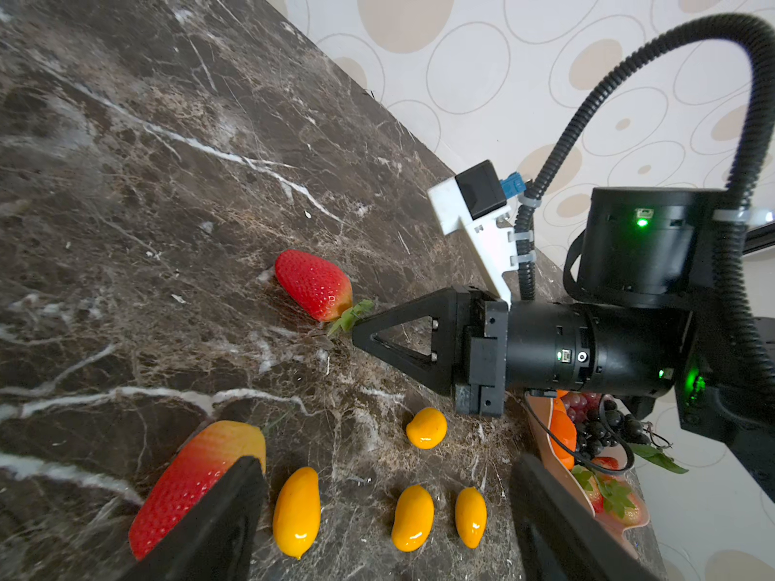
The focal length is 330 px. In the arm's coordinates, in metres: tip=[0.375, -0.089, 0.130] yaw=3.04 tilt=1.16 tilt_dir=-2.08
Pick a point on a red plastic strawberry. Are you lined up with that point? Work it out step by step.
Red plastic strawberry: pixel (316, 283)
Where the gripper would land if it went straight down: (226, 487)
Gap right in the picture ≈ 0.024 m
Gap up in the picture ≈ 0.113 m
Picture right, in the arm's axes = (cos(yaw), sin(yaw)) = (cos(3.04), sin(3.04)) = (-0.995, 0.101)
Picture up, in the arm's axes = (-sin(yaw), cos(yaw)) = (-0.101, -0.995)
Move = gap right × picture right + gap up × picture up = 0.024 × (-0.995, 0.101) + 0.113 × (-0.101, -0.995) = (-0.035, -0.110) m
Target = tip + move = (0.375, -0.089) + (-0.035, -0.110) = (0.340, -0.199) m
Length of the move = √((-0.035)² + (-0.110)²) = 0.115 m
Lined up (within 0.02 m)? 0.115 ≥ 0.02, so no
